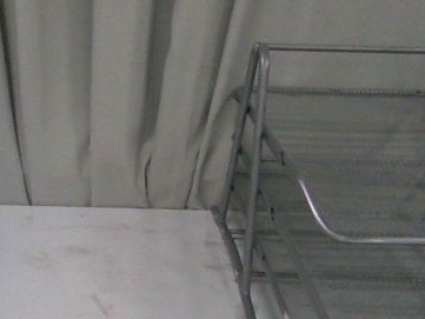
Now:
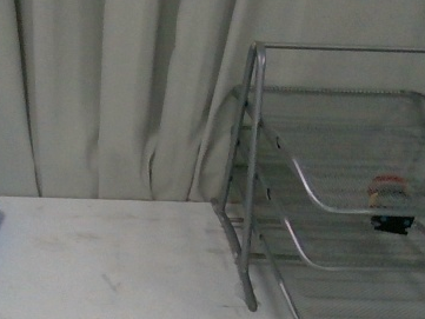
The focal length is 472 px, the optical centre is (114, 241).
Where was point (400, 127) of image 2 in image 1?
[415, 131]
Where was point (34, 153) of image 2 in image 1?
[22, 160]
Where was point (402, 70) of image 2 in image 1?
[418, 69]
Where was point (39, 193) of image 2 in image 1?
[29, 201]
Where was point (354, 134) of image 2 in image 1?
[365, 139]
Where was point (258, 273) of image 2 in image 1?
[260, 293]
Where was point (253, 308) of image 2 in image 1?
out of view
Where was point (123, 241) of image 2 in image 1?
[116, 256]
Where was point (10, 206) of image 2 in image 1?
out of view
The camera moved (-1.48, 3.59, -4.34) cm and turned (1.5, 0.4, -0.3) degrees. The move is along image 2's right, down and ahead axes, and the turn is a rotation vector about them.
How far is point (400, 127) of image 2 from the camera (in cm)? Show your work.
In image 1: (415, 131)
Lens distortion: small
Without the rotation = (415, 131) rotated by (-1.5, -0.4, 0.3) degrees = (409, 146)
Disparity in y = 146 - 127 = 19 px
Pixels from centre = 146 - 241 = -95 px
Depth = (focal length * move down - pixels from centre * move ahead) / disparity = (472 * 3.59 - (-95) * (-4.34)) / 19 = (1694.48 - 412.3) / 19 = 1282.18 / 19 = 67.5 cm
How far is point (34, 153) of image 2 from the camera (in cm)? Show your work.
In image 1: (22, 160)
Lens distortion: small
Without the rotation = (22, 160) rotated by (-1.5, -0.4, 0.3) degrees = (19, 172)
Disparity in y = 172 - 153 = 19 px
Pixels from centre = 172 - 241 = -69 px
Depth = (focal length * move down - pixels from centre * move ahead) / disparity = (472 * 3.59 - (-69) * (-4.34)) / 19 = (1694.48 - 299.46) / 19 = 1395.02 / 19 = 73.4 cm
